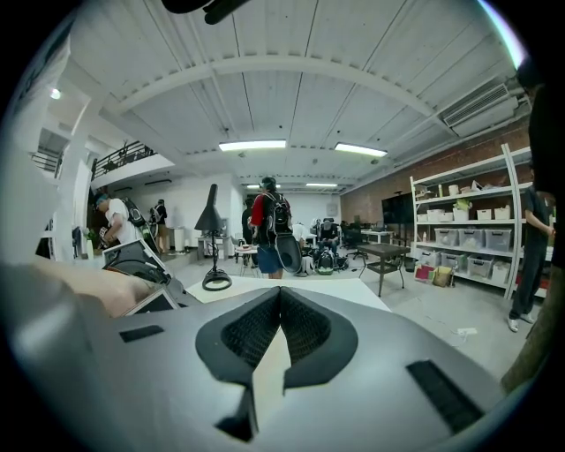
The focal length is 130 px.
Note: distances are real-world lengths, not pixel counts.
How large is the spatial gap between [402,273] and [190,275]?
172.81 inches

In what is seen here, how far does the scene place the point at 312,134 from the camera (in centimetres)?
234.2

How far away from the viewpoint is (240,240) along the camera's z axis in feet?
11.90

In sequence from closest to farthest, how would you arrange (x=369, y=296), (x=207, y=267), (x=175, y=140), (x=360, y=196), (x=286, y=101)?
(x=369, y=296) < (x=286, y=101) < (x=175, y=140) < (x=207, y=267) < (x=360, y=196)

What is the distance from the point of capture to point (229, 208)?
3848 mm

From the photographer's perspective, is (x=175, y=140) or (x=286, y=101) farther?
(x=175, y=140)

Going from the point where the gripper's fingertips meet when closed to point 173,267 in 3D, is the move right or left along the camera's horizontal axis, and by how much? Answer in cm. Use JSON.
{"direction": "left", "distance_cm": 245.1}

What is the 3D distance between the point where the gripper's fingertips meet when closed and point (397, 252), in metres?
2.11

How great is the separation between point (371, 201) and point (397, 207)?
3.942ft

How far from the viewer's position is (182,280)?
2.15 metres

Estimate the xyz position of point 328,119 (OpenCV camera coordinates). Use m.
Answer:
(0.787, -1.815, 1.889)

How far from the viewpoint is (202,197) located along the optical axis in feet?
12.21

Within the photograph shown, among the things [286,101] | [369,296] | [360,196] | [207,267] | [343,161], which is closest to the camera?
[369,296]

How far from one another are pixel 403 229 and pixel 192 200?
6.00 m

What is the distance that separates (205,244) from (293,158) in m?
3.51

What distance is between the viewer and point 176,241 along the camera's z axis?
10.624 feet

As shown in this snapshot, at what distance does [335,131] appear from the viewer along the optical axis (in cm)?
220.8

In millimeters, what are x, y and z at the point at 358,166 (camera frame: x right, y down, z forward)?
(2293, -1770, 3550)

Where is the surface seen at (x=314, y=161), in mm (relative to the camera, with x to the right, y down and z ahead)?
(889, -1772, 3517)

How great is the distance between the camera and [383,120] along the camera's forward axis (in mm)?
1653

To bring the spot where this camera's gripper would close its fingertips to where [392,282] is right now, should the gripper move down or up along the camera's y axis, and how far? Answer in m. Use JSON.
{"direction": "down", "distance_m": 0.937}

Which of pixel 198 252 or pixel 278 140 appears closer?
pixel 278 140

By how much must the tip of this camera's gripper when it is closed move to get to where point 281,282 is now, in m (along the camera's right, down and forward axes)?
(-0.003, 0.236, 0.525)

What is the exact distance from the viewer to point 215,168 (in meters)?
3.58

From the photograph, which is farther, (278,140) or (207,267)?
(207,267)

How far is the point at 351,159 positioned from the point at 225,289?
156.89 inches

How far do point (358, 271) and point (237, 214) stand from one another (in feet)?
12.85
